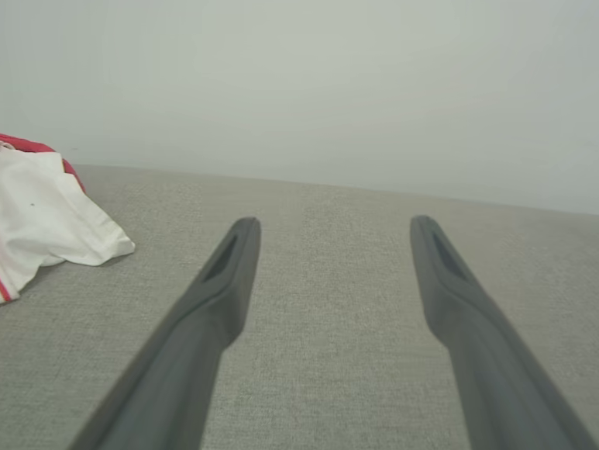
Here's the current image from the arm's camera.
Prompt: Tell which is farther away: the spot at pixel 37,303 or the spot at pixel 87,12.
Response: The spot at pixel 87,12

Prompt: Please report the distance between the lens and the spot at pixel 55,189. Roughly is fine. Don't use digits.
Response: Three hundred fourteen millimetres

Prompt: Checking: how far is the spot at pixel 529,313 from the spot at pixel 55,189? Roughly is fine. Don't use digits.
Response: Three hundred ninety-two millimetres

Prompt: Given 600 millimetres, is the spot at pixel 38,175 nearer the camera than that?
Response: Yes

